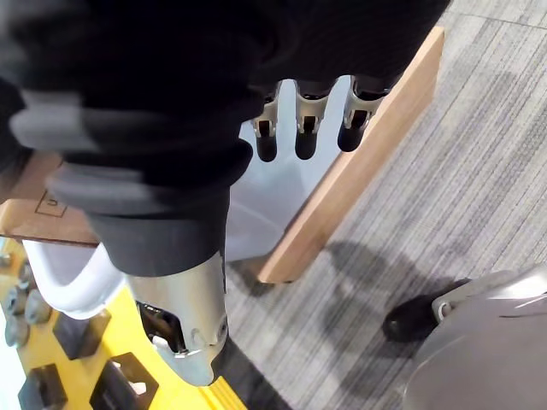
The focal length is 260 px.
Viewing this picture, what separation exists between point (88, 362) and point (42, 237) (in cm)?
59.9

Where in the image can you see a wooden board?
(359,153)

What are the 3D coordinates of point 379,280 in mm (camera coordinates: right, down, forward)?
(244, 142, 559)

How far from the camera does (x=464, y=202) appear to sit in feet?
1.692

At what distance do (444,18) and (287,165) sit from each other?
612 millimetres

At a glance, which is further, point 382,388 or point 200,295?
point 382,388

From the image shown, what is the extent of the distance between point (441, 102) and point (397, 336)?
0.506 metres

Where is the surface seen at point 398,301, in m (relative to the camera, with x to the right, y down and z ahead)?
(0.274, 0.181, 0.538)

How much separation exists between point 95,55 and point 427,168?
641mm

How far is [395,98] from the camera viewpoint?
0.432 metres

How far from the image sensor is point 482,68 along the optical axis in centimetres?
54.1

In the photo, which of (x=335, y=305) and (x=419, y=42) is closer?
(x=419, y=42)

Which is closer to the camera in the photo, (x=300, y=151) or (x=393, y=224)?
(x=300, y=151)

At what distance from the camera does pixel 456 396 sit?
0.539 feet

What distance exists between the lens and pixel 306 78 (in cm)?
6.9

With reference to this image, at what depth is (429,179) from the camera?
55.0cm

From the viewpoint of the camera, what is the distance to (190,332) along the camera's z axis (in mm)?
74

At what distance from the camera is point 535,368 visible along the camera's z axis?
0.452 ft
